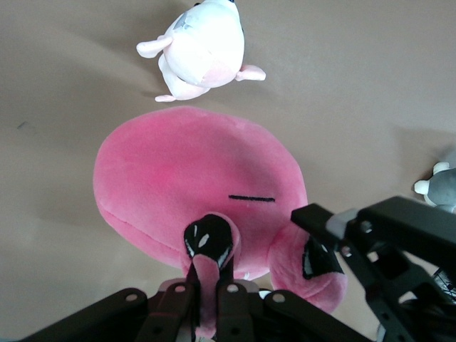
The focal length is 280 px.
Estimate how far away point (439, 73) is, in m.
0.607
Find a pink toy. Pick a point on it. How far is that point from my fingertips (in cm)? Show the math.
Where the fingertips would meet: pixel (212, 278), depth ≈ 16.4 cm
Pink toy: pixel (174, 167), depth ≈ 18.6 cm
Forward = object depth − fingertip depth = 18.6 − 16.4 = 2.2 cm
Right of the fingertips ≈ -2.7 cm
Down from the fingertips ≈ -6.7 cm
Distance = √(forward² + right² + down²) = √(2.2² + (-2.7)² + (-6.7)²) = 7.6 cm
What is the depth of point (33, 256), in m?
0.546
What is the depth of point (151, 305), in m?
0.114
